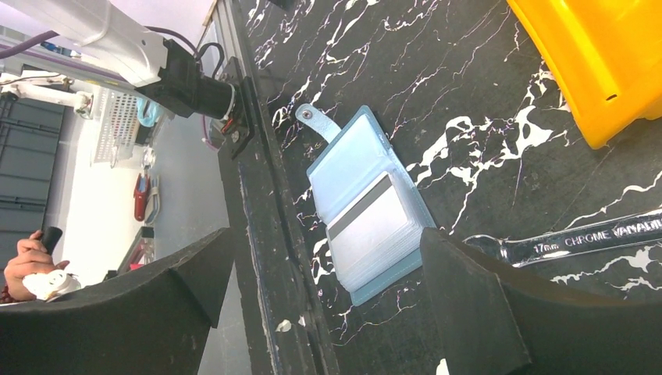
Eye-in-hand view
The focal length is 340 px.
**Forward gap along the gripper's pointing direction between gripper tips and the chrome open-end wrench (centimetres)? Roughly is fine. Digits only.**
1

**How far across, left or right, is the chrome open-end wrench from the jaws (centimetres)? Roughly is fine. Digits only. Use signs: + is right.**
16

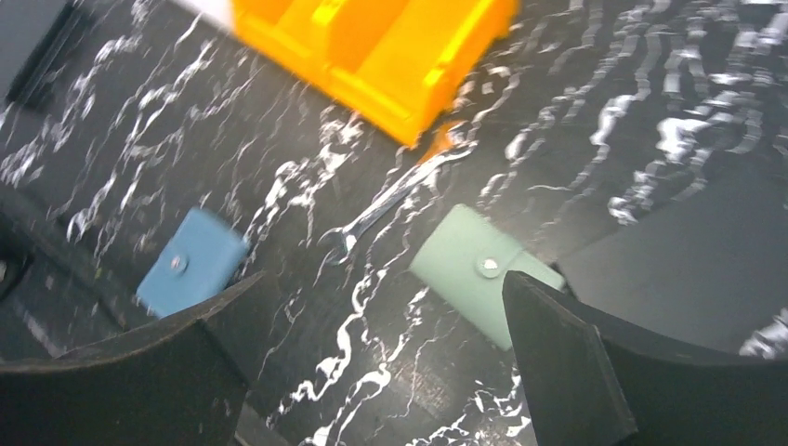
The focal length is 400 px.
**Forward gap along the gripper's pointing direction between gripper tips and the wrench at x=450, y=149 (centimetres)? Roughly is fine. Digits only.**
21

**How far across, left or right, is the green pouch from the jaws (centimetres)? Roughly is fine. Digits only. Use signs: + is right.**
7

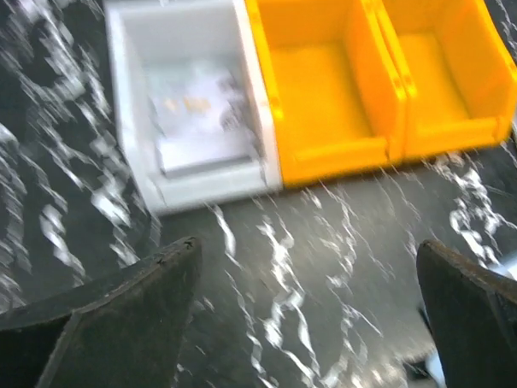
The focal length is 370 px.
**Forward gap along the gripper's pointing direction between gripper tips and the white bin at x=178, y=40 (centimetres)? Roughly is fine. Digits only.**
27

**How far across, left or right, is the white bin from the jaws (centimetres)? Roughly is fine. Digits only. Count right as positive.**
-13

